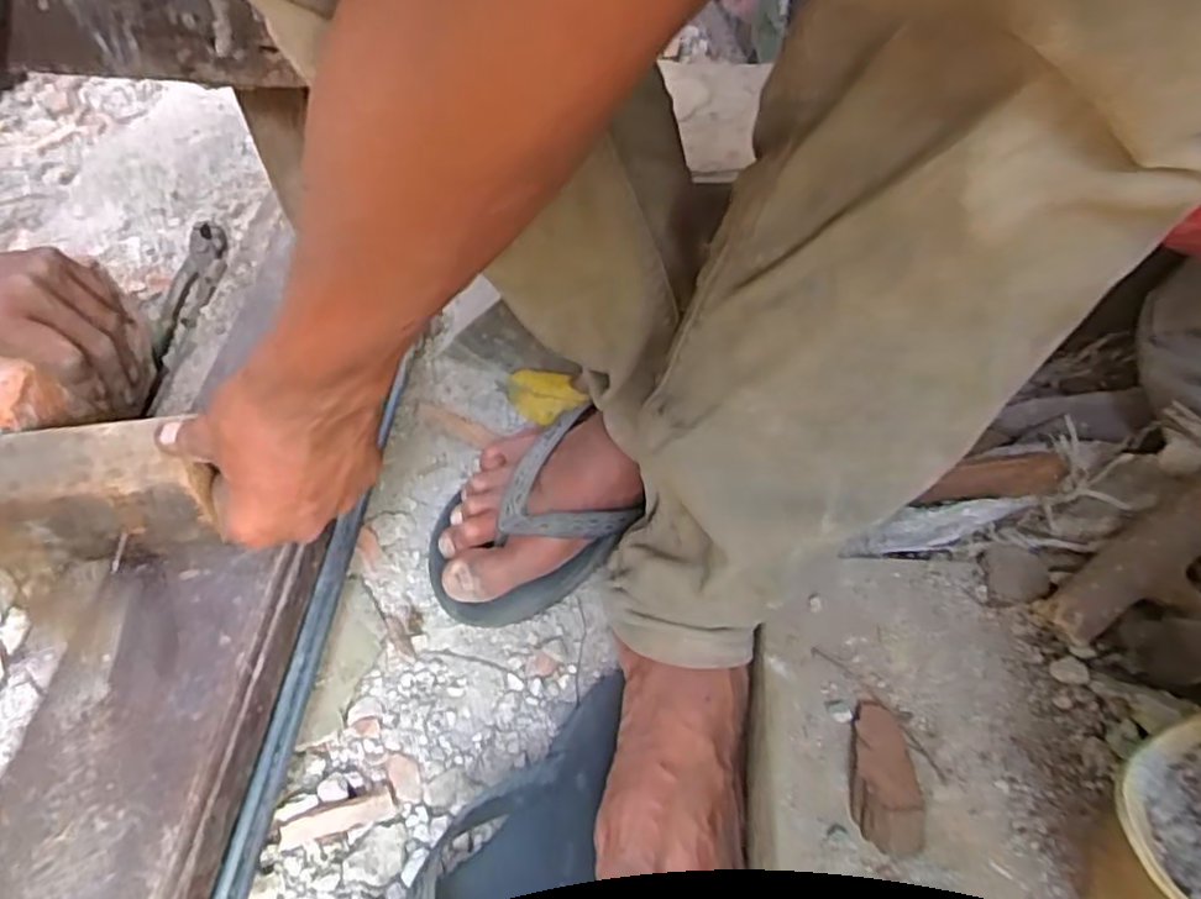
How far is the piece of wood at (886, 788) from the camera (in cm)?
35.1
